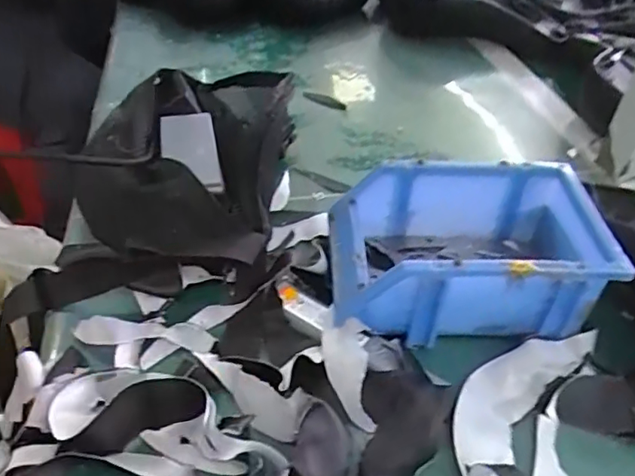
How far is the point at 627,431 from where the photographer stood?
1.165 feet

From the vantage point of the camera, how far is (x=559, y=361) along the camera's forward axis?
0.375m

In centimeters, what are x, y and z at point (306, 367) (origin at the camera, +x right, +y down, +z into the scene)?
(-0.7, 8.2, 36.1)

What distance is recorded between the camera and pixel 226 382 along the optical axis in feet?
1.173

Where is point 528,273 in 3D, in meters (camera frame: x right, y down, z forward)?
(0.130, 0.022, 0.357)

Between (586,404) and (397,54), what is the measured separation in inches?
29.59

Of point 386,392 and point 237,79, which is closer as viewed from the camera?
point 386,392

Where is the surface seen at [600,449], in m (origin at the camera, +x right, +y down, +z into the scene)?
(0.169, 0.126, 0.349)

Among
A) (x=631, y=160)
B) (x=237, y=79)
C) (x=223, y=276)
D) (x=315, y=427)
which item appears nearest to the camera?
(x=315, y=427)

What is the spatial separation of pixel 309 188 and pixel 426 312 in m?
0.211

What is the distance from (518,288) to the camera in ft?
1.229

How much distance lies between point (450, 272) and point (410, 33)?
71.1 centimetres

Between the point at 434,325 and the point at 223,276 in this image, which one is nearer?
the point at 434,325

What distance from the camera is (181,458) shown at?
327 mm

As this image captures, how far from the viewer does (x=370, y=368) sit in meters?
0.364

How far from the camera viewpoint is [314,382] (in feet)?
1.206

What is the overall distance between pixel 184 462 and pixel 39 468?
0.080 m

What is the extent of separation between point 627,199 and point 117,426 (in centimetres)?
41.5

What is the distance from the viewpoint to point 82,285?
0.411 meters

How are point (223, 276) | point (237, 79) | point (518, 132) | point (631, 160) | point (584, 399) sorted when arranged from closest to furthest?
point (584, 399) → point (223, 276) → point (631, 160) → point (237, 79) → point (518, 132)

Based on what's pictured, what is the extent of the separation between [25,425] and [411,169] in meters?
0.314

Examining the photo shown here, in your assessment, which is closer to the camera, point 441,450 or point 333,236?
point 441,450

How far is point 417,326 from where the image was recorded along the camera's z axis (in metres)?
0.390
